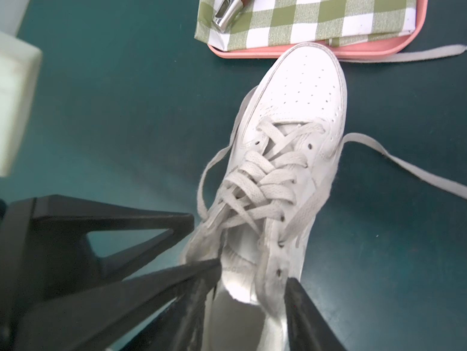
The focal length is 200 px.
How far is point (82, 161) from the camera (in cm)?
30.9
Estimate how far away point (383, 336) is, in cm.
17.6
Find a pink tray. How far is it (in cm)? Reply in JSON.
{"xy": [414, 36], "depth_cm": 18.1}
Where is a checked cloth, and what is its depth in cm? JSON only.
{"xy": [305, 21], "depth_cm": 21.0}
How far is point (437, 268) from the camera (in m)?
0.170
